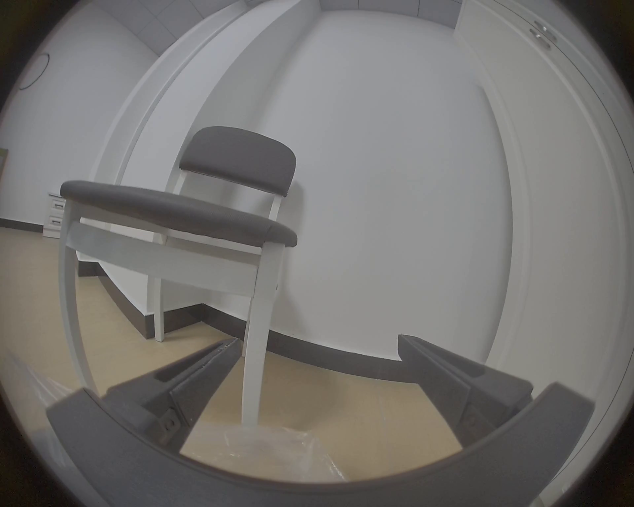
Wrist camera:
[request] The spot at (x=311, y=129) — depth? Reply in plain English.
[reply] The spot at (x=311, y=129) appears at a camera distance of 647 millimeters.
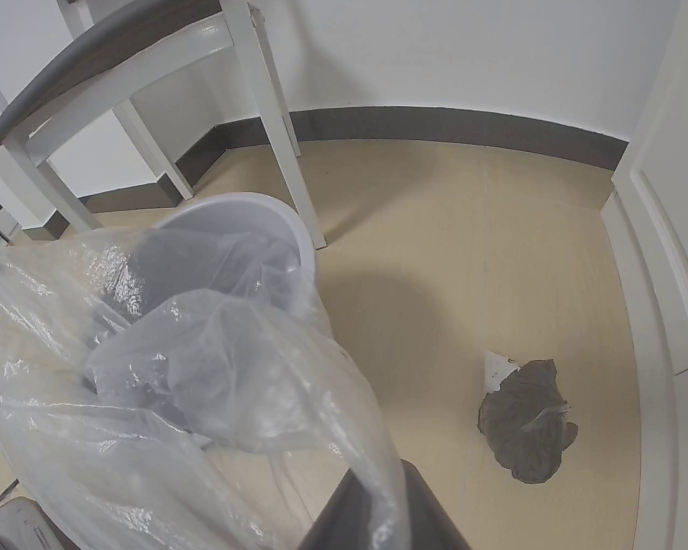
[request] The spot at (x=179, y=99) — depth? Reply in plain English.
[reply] The spot at (x=179, y=99) appears at a camera distance of 690 millimeters.
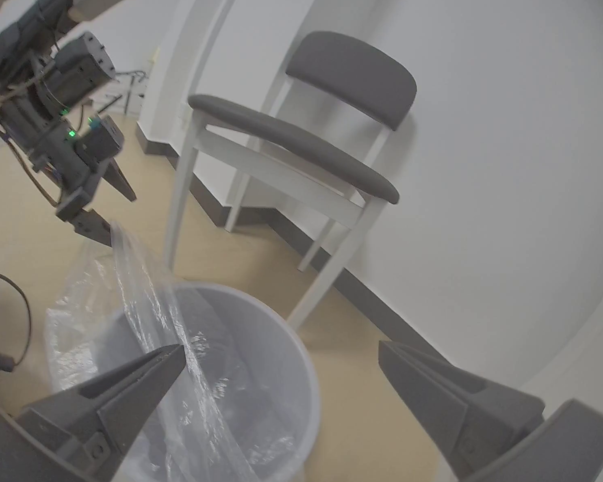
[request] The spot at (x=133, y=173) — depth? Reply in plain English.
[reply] The spot at (x=133, y=173) appears at a camera distance of 801 millimeters.
